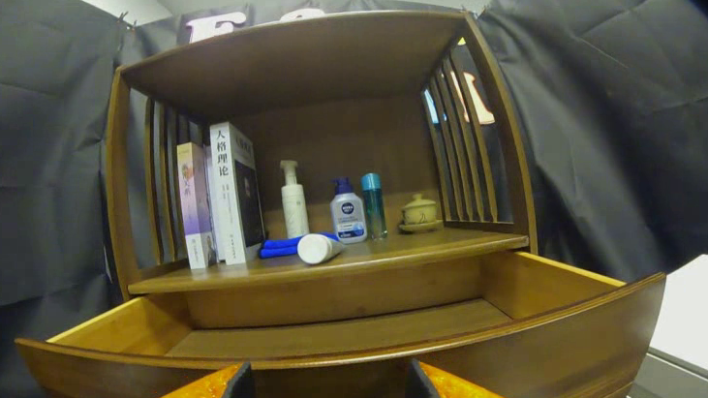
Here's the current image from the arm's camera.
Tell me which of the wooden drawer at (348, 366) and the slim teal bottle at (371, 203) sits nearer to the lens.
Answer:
The wooden drawer is the nearer one.
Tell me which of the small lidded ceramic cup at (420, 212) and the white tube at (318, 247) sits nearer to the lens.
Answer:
The white tube is the nearer one.
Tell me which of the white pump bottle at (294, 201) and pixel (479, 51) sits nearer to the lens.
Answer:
Pixel (479, 51) is the nearer one.
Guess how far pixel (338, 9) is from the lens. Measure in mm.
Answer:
Somewhere near 1228 mm.
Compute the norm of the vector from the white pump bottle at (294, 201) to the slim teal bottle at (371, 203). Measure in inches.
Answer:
Somewhere around 5.7 in.
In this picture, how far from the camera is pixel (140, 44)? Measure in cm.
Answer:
The camera is 100.6 cm from pixel (140, 44).
